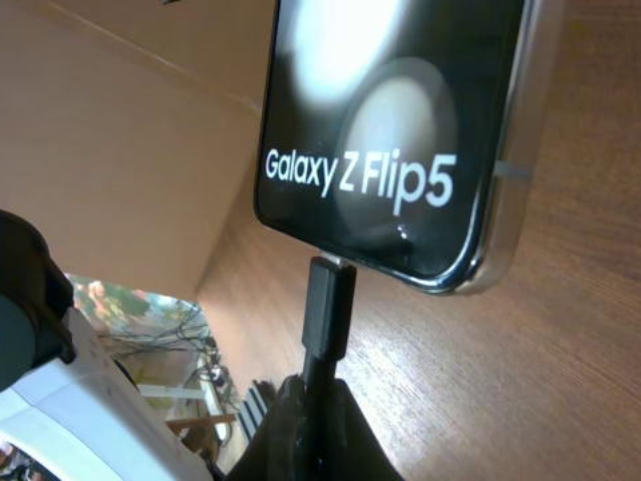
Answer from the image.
The range from the camera to pixel 472,332 is 13.9 inches.
The range from the camera to pixel 277,171 is 3.8 inches.
The range from the camera to pixel 516,315 is 12.9 inches.
The range from the camera to pixel 64,207 is 29.2 inches.
